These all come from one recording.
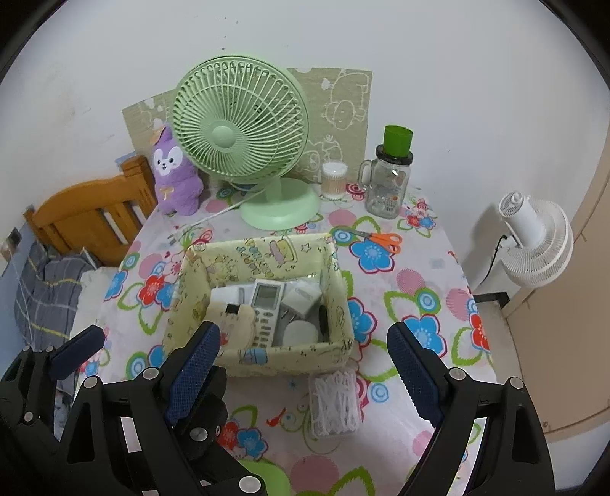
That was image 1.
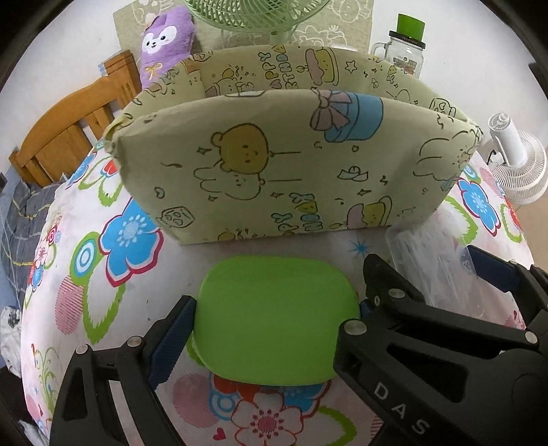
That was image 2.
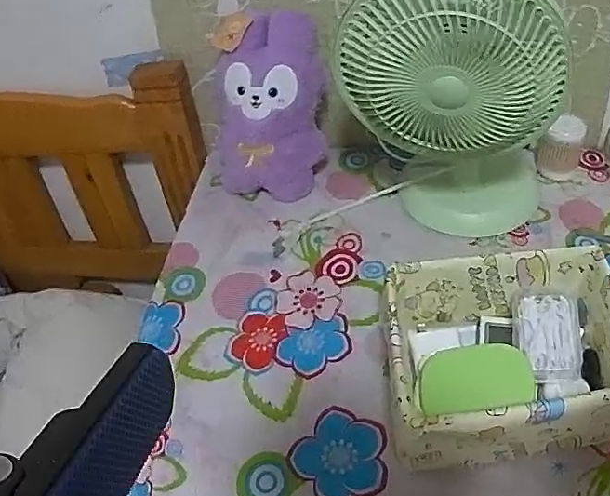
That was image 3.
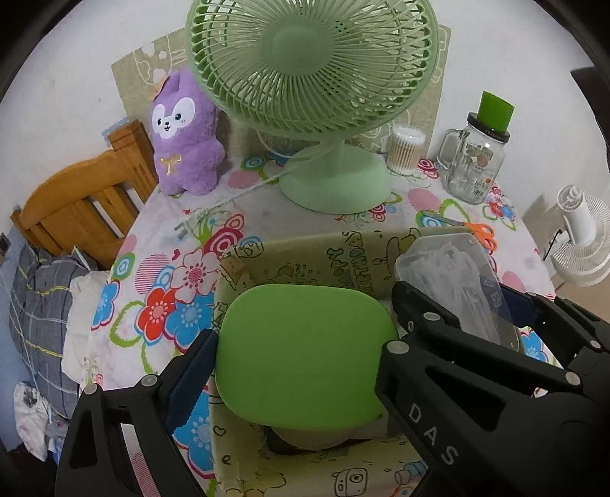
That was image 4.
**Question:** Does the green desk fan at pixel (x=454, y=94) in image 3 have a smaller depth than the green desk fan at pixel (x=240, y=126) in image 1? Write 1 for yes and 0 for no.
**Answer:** 0

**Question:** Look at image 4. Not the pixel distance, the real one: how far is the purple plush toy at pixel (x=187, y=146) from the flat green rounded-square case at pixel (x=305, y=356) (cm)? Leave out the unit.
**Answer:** 33.8

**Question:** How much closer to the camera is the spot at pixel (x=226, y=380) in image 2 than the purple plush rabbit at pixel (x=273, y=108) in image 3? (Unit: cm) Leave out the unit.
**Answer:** 54.1

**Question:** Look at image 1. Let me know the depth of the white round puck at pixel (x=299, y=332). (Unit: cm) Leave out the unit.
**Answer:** 28.8

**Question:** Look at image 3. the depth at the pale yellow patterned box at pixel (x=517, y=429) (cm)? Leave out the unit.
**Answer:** 37.9

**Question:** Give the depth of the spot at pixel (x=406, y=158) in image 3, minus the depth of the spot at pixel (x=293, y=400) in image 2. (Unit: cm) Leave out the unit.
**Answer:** 59.3

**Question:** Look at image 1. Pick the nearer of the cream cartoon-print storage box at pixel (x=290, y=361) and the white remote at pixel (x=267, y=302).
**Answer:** cream cartoon-print storage box

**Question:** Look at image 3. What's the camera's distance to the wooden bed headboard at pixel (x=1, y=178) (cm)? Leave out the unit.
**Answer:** 85.9

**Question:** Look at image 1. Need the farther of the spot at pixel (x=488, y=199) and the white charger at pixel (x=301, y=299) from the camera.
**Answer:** spot at pixel (x=488, y=199)

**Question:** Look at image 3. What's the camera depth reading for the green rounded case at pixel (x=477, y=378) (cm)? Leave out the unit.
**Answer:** 43.5

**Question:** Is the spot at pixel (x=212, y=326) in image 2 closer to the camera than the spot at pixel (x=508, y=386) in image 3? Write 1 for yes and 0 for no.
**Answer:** 1

